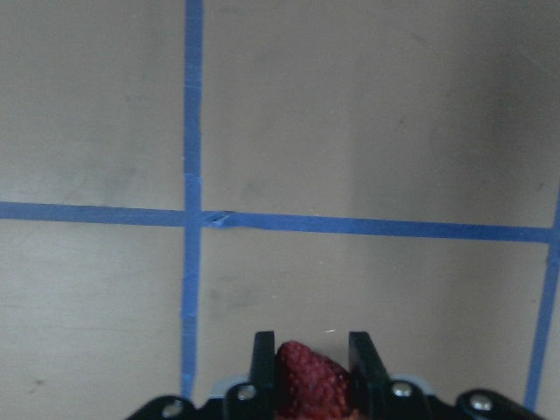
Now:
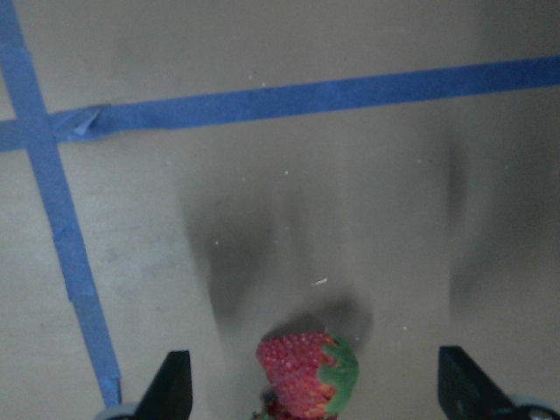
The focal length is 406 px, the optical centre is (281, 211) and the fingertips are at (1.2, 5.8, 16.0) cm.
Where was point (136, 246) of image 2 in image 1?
[228, 291]
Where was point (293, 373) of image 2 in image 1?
[322, 380]
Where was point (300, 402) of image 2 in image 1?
[327, 406]
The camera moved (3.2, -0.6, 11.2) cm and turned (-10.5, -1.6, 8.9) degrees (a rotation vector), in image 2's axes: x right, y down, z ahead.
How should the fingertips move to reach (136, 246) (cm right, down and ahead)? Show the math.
Match in image 1: (228, 291)
Lens distortion: small
With the camera's turn undone = (228, 291) rotated by (10.5, 1.6, -8.9) degrees = (247, 222)
Disparity in x = 247 − 136 = 111 px
Pixels from centre = 247 − 281 = -34 px
Depth = (focal length × move right − pixels from centre × move ahead) / disparity = (406 × 3.2 − (-34) × 11.2) / 111 = (1299.2 − (-380.8)) / 111 = 1680 / 111 = 15.1 cm
Right of the camera = (x − centre x) × depth / focal length = (136 − 281) × 15.1 / 406 = -5.4 cm
Down from the camera = (y − centre y) × depth / focal length = (246 − 211) × 15.1 / 406 = 1.3 cm
Offset = (right, down, depth) − fingertips = (-5.4, 1.3, 15.1) − (1.2, 5.8, 16.0) = (-6.6, -4.5, -0.9) cm
Is that point where the fingertips would close? no
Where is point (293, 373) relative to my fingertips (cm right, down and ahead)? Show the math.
Match in image 1: (322, 380)
Lens distortion: small
With the camera's turn undone = (322, 380) rotated by (10.5, 1.6, -8.9) degrees = (350, 290)
Disparity in y = 290 − 373 = -83 px
Pixels from centre = 290 − 211 = 79 px
Depth = (focal length × move down − pixels from centre × move ahead) / disparity = (406 × (-0.6) − 79 × 11.2) / (-83) = (-243.6 − 884.8) / (-83) = -1128.4 / (-83) = 13.6 cm
Right of the camera = (x − centre x) × depth / focal length = (293 − 281) × 13.6 / 406 = 0.4 cm
Down from the camera = (y − centre y) × depth / focal length = (373 − 211) × 13.6 / 406 = 5.4 cm
Offset = (right, down, depth) − fingertips = (0.4, 5.4, 13.6) − (1.2, 5.8, 16.0) = (-0.8, -0.4, -2.4) cm
Is that point where the fingertips would close? yes
